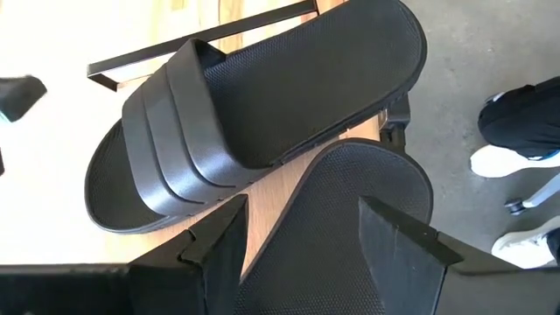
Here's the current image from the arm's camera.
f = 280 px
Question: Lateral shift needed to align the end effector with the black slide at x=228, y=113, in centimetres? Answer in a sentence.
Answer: Centering the tool tip on the black slide at x=228, y=113 calls for a sideways translation of 5.6 centimetres to the left.

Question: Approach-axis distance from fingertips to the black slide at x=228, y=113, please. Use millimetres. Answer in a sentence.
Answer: Looking down the gripper's axis, the fingertips are behind the black slide at x=228, y=113 by 145 millimetres.

